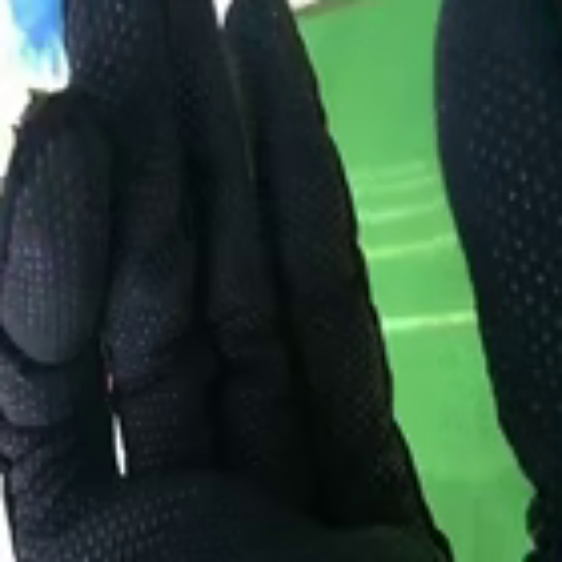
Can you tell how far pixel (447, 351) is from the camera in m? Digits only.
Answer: 1.195
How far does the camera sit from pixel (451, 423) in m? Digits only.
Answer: 1.214
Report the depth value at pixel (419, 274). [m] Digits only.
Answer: 1.182
